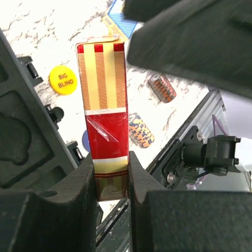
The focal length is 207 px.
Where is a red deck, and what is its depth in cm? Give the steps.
Pixel: (106, 115)
Edges: (85, 120), (127, 117)
Span in the image = √((127 - 85)² + (120 - 117)²) = 42 px
Physical span ≈ 2.1 cm
Distance = focal length · physical span / span in the image = 207 · 2.1 / 42 = 10.4 cm
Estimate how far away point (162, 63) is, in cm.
7.4
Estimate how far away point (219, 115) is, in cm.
72.8
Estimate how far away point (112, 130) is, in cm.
10.5
